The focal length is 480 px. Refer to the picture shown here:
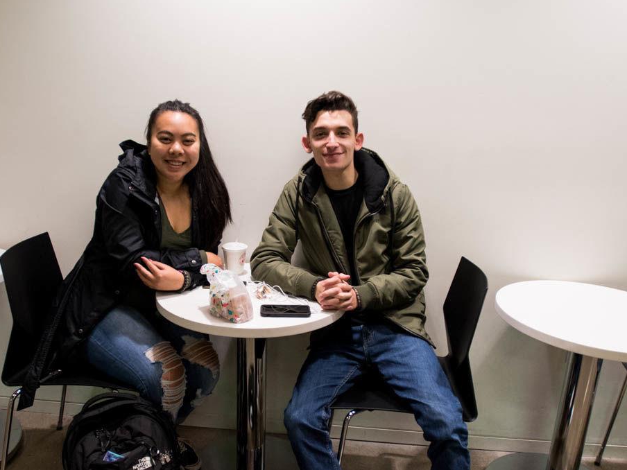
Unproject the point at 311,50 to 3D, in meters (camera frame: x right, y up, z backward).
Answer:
(-0.01, 0.71, -1.83)

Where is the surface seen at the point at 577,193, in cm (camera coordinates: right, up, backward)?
(104, 16, -192)

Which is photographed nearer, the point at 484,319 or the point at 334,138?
the point at 334,138

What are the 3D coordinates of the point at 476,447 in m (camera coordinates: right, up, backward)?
(0.75, -0.98, -2.21)

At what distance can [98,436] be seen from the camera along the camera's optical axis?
1.49m

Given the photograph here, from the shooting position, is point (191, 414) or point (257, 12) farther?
point (191, 414)

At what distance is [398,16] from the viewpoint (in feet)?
5.86

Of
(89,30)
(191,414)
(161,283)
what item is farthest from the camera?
(191,414)

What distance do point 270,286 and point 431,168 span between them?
0.81 meters

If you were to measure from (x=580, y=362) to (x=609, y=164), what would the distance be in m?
0.77

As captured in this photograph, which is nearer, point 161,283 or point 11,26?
point 161,283

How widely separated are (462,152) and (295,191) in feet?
2.21

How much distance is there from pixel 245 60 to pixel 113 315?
42.7 inches

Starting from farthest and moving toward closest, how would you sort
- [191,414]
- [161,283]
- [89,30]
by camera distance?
[191,414]
[89,30]
[161,283]

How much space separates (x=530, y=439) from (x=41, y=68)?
8.67 ft

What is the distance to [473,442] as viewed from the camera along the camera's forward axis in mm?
2200

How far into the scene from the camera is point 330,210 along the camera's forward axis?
5.81 ft

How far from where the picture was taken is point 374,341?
171cm

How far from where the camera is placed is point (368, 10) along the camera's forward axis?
1.79m

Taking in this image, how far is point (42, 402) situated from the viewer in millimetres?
2259

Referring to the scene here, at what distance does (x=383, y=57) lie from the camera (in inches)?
71.7

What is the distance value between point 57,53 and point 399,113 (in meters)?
1.38

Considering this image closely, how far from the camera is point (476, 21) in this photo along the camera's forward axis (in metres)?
1.78
